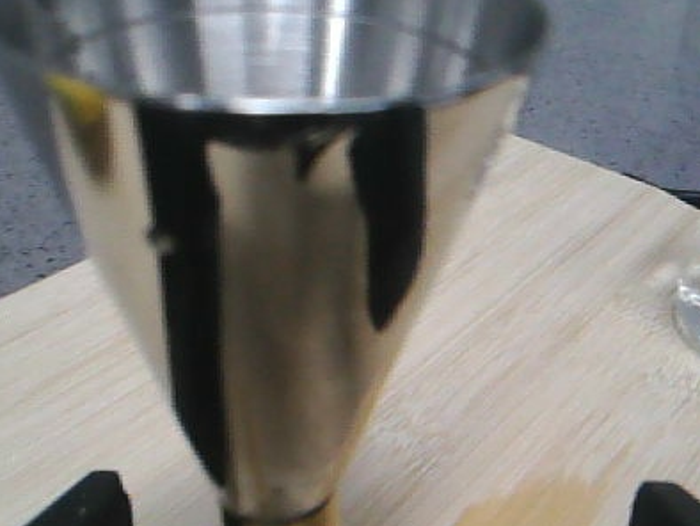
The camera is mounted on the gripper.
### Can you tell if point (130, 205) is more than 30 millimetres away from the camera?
yes

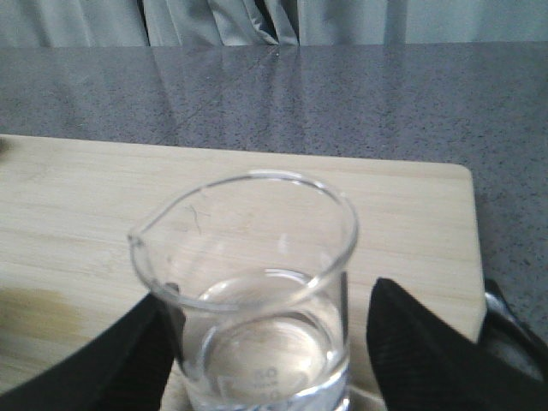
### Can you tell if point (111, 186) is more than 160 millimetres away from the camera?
yes

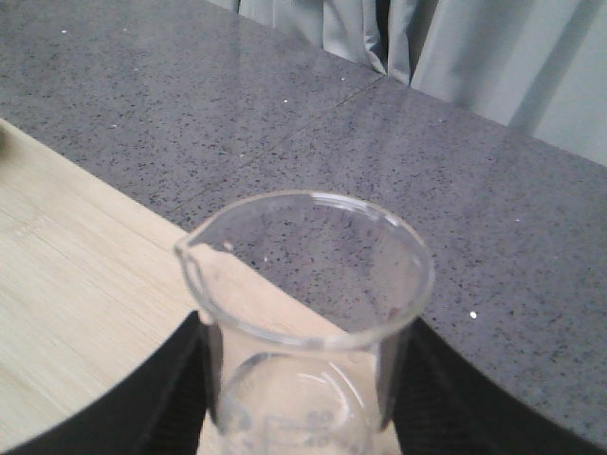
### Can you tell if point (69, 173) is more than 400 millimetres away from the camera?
no

